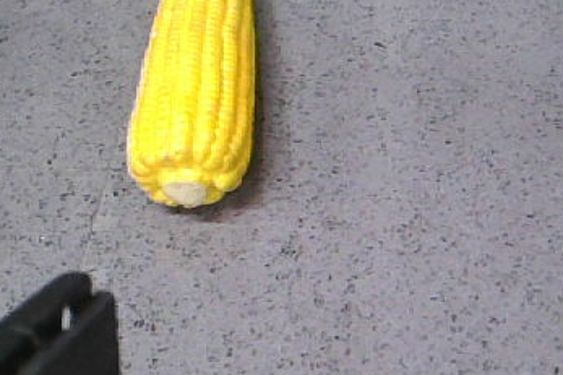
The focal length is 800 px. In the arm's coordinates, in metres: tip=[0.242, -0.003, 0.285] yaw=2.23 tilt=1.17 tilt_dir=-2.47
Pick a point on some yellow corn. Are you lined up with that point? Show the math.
Yellow corn: at (192, 122)
Going straight down, the gripper lands: below the image
Error right in the image ~ -0.072 m
Error up in the image ~ 0.166 m
Image right, in the arm's axes = (cos(yaw), sin(yaw)) = (cos(2.23), sin(2.23)) = (-0.612, 0.790)
Image up, in the arm's axes = (-sin(yaw), cos(yaw)) = (-0.790, -0.612)
Move = error right * image right + error up * image up = -0.072 * (-0.612, 0.790) + 0.166 * (-0.790, -0.612) = (-0.087, -0.158) m
Goal = tip + move = (0.242, -0.003) + (-0.087, -0.158) = (0.155, -0.161) m
Length of the move = sqrt((-0.087)**2 + (-0.158)**2) = 0.180 m
Lined up (within 0.02 m)? 0.180 >= 0.02, so no
